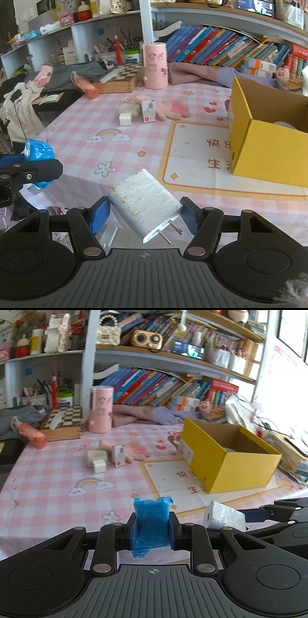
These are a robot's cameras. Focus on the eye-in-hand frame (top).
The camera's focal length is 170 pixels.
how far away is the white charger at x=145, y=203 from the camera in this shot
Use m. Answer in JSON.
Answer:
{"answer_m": 0.119}
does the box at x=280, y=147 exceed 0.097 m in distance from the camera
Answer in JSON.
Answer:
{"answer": true}
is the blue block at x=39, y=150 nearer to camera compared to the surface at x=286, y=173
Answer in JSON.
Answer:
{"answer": true}
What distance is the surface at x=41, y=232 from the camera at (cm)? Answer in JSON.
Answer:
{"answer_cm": 5.8}
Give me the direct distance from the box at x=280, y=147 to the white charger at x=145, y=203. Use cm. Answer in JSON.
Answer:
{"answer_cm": 23.4}
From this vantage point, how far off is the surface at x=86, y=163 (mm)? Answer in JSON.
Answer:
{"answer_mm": 332}
